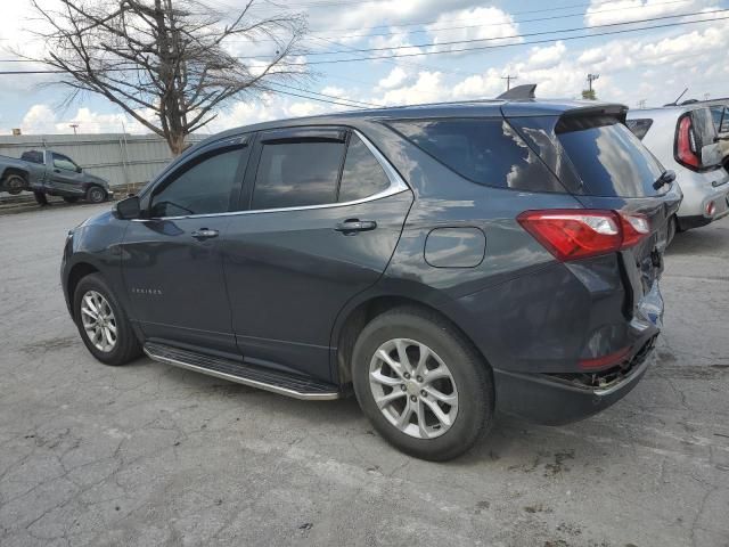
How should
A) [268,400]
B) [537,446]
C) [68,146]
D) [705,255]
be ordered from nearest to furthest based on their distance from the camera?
[537,446] → [268,400] → [705,255] → [68,146]

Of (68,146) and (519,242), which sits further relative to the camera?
(68,146)

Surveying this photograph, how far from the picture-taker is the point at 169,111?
93.3 feet

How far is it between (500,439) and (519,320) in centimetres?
92

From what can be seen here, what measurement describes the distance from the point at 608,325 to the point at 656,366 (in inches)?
68.4

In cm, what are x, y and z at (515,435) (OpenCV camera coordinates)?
(81, 87, 321)

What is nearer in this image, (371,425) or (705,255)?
(371,425)

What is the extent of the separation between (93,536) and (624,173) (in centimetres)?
291

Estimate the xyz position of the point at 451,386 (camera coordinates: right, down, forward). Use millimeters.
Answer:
(413, 537, 2855)

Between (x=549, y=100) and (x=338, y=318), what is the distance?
1549 millimetres

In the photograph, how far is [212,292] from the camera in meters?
3.64

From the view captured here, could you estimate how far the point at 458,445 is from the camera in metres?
2.84

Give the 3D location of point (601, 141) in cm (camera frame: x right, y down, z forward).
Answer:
(116, -64, 294)

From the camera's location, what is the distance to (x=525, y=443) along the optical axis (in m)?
3.13

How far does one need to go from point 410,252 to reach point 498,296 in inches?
18.0

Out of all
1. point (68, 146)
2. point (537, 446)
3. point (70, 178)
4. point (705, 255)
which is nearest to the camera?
point (537, 446)

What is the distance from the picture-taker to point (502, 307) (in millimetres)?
2578

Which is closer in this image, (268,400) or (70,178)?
(268,400)

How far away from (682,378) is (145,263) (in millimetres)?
3555

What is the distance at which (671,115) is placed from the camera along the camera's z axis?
7062mm

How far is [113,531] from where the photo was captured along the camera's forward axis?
2602 mm

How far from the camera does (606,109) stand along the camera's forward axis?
3.19 m

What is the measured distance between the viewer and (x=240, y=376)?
3551 mm
